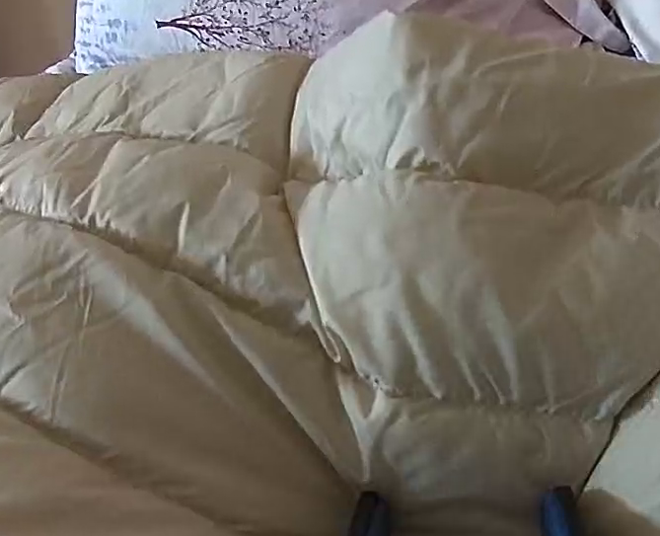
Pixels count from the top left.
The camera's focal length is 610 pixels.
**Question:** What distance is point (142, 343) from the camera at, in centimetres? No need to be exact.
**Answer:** 13 cm.

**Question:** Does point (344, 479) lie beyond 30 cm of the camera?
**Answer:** No.

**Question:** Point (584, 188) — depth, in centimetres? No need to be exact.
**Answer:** 12 cm.

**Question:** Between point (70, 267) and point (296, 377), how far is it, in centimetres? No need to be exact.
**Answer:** 7 cm.

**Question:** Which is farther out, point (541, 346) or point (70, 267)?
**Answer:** Point (70, 267).

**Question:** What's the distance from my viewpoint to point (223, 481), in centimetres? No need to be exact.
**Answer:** 12 cm.

